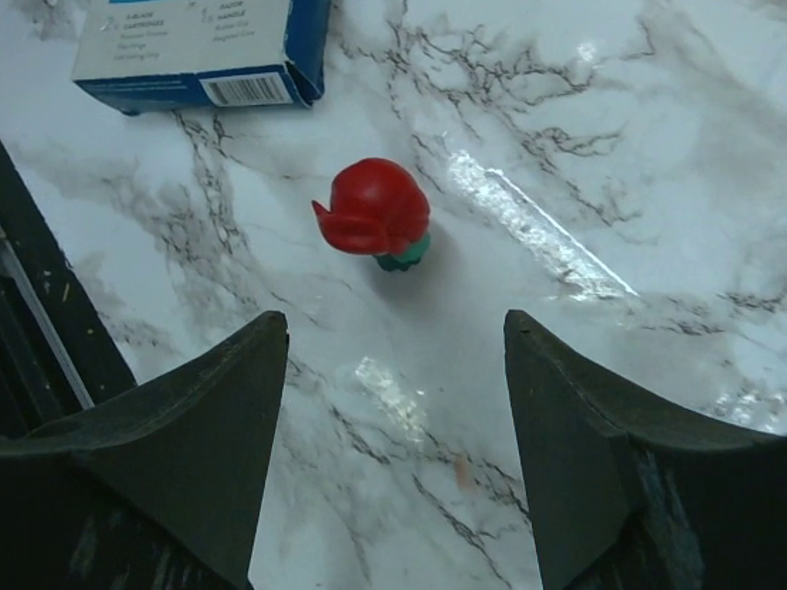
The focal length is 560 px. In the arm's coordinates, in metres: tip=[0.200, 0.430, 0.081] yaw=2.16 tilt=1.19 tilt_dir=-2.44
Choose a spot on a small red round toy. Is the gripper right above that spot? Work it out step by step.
Small red round toy: pixel (376, 217)
Going straight down, the gripper lands at: (450, 354)
Offset right in the image ≈ -0.011 m
Offset up in the image ≈ 0.037 m
Image right, in the arm's axes = (cos(yaw), sin(yaw)) = (cos(2.16), sin(2.16)) = (-0.556, 0.831)
Image up, in the arm's axes = (-sin(yaw), cos(yaw)) = (-0.831, -0.556)
Move = offset right · image right + offset up · image up = -0.011 · (-0.556, 0.831) + 0.037 · (-0.831, -0.556) = (-0.025, -0.030) m
Goal = tip + move = (0.200, 0.430) + (-0.025, -0.030) = (0.175, 0.400) m
Distance to move = √((-0.025)² + (-0.030)²) = 0.039 m
Lined up (within 0.02 m)? 0.039 ≥ 0.02, so no
